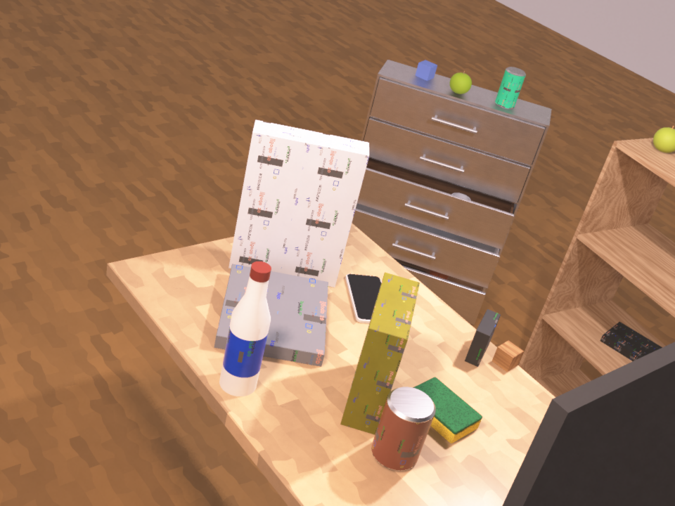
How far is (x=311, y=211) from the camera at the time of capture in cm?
158.8

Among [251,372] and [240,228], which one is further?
[240,228]

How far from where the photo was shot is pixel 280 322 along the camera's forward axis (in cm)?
150.9

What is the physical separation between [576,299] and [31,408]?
161.4cm

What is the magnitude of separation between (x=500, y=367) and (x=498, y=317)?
9.1cm

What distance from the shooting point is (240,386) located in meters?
1.36

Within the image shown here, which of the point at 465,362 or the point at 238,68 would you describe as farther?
the point at 238,68

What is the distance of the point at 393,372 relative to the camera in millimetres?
1296

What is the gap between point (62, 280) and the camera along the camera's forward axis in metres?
2.77

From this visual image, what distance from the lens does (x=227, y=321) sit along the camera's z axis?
148.0 centimetres

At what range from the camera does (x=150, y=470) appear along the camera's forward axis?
2210mm

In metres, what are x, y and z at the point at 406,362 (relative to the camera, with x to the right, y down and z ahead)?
(0.121, 0.194, 1.534)

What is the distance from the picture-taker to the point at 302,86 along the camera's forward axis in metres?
4.53

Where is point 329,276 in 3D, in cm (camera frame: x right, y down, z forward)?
(-1.6, 4.5, 166.6)

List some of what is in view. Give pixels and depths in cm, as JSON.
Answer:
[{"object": "box", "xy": [482, 337], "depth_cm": 153.6}, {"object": "phone", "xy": [363, 295], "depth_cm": 166.4}]

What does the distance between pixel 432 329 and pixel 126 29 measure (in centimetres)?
356.8

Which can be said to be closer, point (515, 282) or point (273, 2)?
point (515, 282)

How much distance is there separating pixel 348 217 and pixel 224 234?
1.66m
